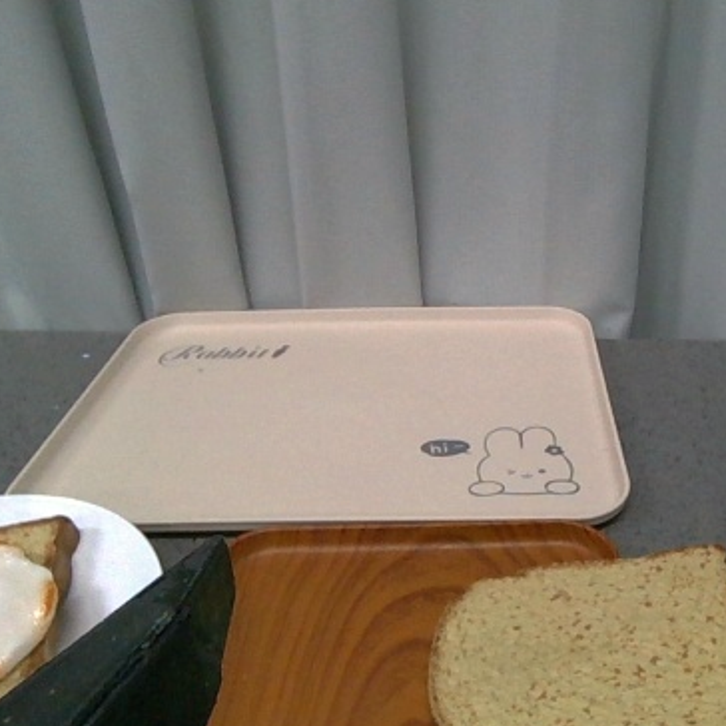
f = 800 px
Work out how much the end effector should move sideways and vertically to point at the plate at 116,563. Report lengths in centimeters. Roughly is fine. Answer: left by 19 cm; down by 21 cm
fingertips to the plate at 116,563, forward component along the gripper's axis only in centimeters? Roughly is fine. Answer: 22 cm
